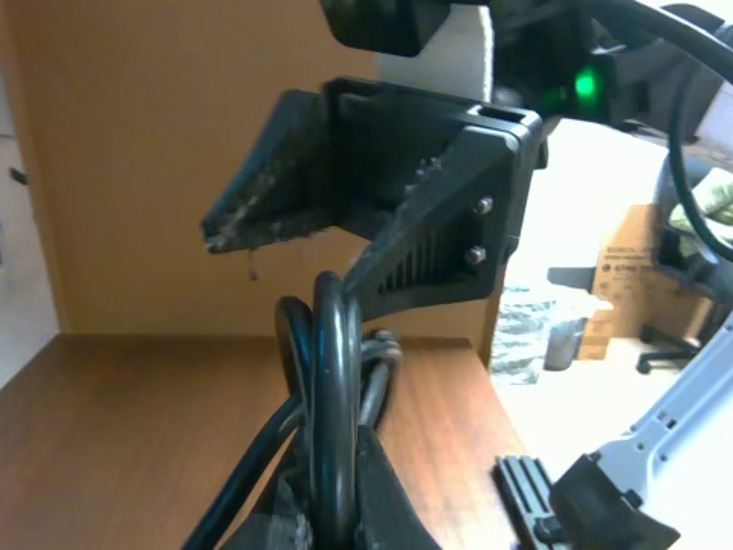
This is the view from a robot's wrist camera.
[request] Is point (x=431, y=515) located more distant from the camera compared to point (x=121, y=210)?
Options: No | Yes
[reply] No
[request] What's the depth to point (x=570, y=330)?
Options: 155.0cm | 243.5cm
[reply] 243.5cm
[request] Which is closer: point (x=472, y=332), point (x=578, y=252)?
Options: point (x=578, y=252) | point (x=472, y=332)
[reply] point (x=472, y=332)
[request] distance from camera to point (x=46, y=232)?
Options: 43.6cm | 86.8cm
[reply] 86.8cm
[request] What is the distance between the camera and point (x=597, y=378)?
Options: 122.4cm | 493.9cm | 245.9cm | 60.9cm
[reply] 245.9cm
